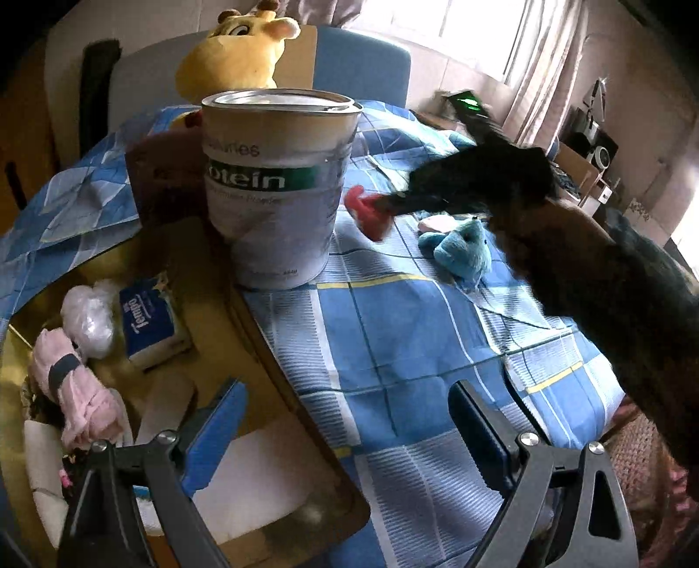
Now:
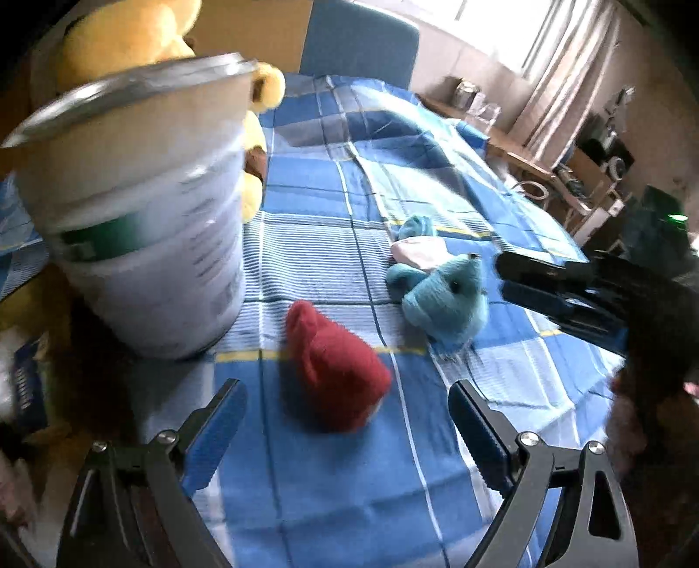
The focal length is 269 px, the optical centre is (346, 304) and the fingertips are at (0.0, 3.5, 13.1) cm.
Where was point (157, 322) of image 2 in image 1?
[294, 248]
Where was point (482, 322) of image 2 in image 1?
[488, 261]
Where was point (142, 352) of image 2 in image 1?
[256, 284]
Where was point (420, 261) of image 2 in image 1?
[440, 229]
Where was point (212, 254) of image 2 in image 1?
[335, 206]
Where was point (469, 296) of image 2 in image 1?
[477, 242]
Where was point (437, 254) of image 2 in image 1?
[451, 224]
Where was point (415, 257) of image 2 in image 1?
[436, 227]
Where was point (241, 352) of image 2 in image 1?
[335, 283]
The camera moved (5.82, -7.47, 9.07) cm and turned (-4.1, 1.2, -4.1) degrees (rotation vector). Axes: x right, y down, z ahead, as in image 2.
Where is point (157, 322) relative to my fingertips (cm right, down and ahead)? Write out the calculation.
Same point in image 1: (294, 248)
Lens distortion: too large to triangulate
Depth by eye ≈ 11.8 cm
Right of the camera ≈ -10.2 cm
Down from the camera ≈ 1.0 cm
Offset = (right, down, depth) - fingertips = (-10.2, 1.0, 11.8) - (0.0, 3.5, 13.1) = (-10.2, -2.5, -1.3) cm
Is that point where the fingertips would close? no
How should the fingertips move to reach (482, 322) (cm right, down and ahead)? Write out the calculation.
Same point in image 1: (488, 261)
Lens distortion: too large to triangulate
Depth by eye ≈ 19.8 cm
Right of the camera ≈ 11.0 cm
Down from the camera ≈ 1.5 cm
Offset = (right, down, depth) - fingertips = (11.0, 1.5, 19.8) - (0.0, 3.5, 13.1) = (11.0, -2.0, 6.7) cm
Is that point where the fingertips would close? no
